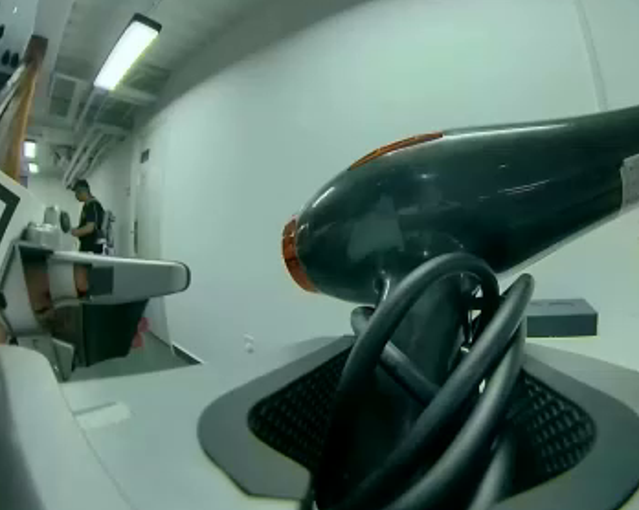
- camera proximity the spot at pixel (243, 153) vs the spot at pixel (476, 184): The spot at pixel (476, 184)
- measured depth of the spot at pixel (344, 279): 122 mm
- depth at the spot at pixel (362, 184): 114 mm
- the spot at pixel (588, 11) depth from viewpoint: 403 mm
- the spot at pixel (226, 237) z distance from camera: 1847 mm
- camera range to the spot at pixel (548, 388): 57 mm
